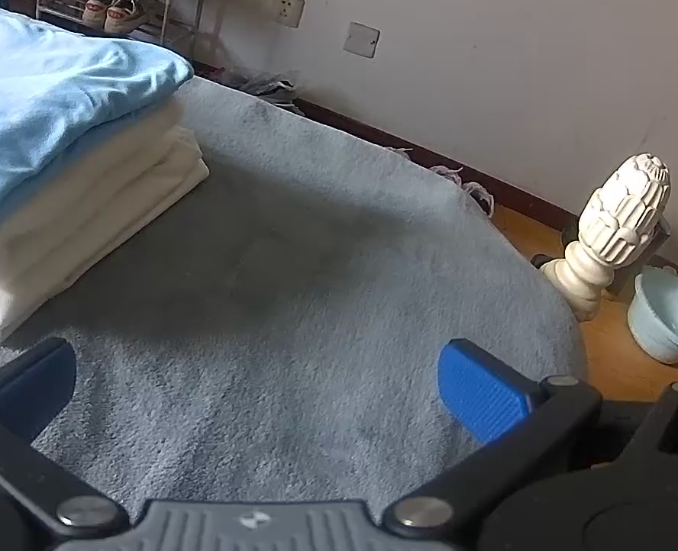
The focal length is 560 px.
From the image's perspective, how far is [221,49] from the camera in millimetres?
1516

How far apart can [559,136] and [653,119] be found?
314 millimetres

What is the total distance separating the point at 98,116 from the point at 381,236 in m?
0.253

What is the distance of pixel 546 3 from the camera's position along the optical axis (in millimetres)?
1320

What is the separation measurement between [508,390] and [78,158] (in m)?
0.279

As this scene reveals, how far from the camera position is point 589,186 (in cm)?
166.4

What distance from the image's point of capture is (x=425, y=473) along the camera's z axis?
0.311m

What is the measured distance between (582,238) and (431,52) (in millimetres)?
1023

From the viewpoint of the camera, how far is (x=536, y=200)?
5.657 ft

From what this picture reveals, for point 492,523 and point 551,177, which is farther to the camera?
point 551,177

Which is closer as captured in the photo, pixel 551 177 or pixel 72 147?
pixel 72 147

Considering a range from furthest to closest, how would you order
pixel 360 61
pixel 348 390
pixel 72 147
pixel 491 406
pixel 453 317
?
pixel 360 61
pixel 453 317
pixel 348 390
pixel 72 147
pixel 491 406

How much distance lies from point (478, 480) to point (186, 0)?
1.547 metres

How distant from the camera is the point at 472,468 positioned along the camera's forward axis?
0.070 metres

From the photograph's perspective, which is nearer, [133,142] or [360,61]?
[133,142]

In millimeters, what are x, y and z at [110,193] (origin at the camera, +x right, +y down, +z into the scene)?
(-144, -51, 337)

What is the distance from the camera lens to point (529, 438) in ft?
0.246

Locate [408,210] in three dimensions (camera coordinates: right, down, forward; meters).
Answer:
(0.065, -0.059, 0.518)

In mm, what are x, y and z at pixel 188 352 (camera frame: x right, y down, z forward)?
(-86, 46, 321)

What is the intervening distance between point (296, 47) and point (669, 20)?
1.088 metres

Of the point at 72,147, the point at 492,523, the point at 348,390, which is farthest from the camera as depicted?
the point at 348,390

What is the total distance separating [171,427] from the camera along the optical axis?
281 mm

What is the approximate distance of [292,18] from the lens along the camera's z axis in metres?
1.445
